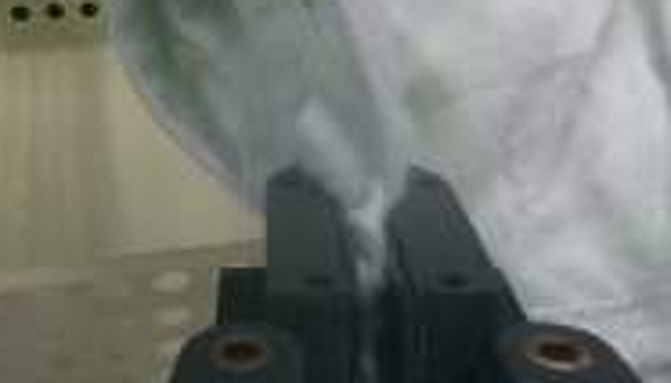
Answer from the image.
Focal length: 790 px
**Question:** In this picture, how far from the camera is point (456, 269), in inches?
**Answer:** 3.2 inches.

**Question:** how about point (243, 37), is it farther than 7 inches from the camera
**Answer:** Nope.

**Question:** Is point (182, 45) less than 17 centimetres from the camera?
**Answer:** Yep.

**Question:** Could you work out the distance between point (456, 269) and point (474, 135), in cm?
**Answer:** 3.7 centimetres.

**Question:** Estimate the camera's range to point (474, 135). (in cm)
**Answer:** 11.4 centimetres.

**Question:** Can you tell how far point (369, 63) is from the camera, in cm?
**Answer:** 10.1 centimetres.

